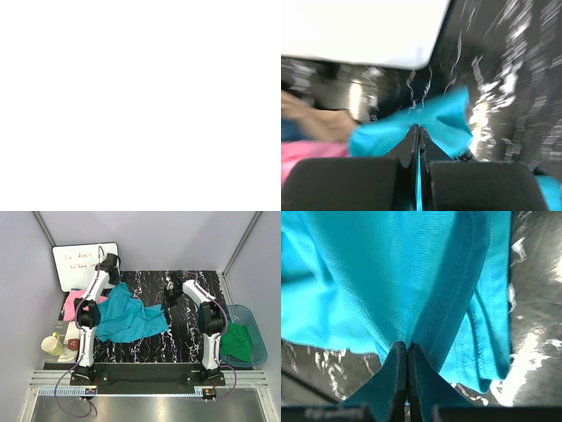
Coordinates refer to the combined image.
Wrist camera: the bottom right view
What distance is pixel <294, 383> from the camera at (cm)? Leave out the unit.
51.7
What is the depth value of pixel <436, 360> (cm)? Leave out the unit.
14.6
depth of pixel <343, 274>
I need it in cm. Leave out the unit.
18.8
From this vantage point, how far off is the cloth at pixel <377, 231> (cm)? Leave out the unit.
18.7
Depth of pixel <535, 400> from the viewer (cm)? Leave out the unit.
25.5
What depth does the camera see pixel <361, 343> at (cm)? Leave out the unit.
29.1
